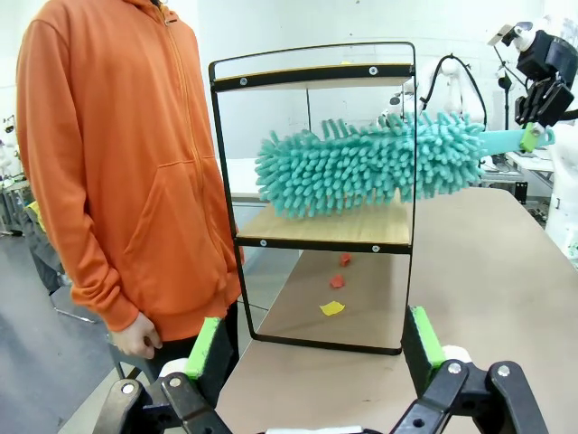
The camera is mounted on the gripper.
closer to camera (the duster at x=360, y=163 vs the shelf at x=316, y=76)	The shelf
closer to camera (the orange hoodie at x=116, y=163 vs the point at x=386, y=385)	The point at x=386, y=385
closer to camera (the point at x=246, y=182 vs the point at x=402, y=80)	The point at x=402, y=80
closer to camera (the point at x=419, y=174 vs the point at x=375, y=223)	The point at x=419, y=174
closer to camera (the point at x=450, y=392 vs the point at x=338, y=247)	The point at x=450, y=392
